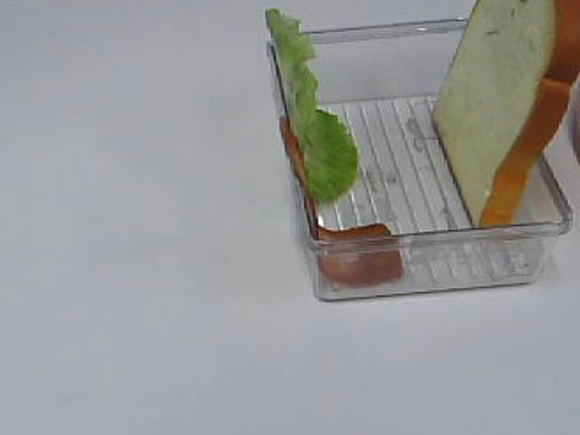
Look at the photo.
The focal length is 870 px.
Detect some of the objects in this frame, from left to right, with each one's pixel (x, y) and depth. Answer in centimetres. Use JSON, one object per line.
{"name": "green lettuce leaf", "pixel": [329, 151], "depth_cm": 50.6}
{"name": "clear plastic container", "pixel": [404, 227], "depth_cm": 50.8}

